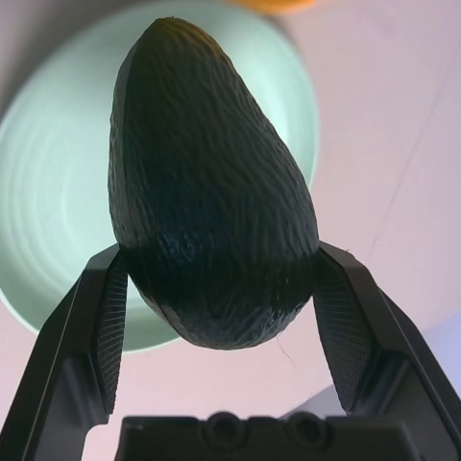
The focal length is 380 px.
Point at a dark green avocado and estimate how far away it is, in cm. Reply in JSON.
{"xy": [213, 213], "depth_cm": 9.3}
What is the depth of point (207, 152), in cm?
9.3
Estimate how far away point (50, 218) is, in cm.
17.7
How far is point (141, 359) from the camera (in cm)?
26.6
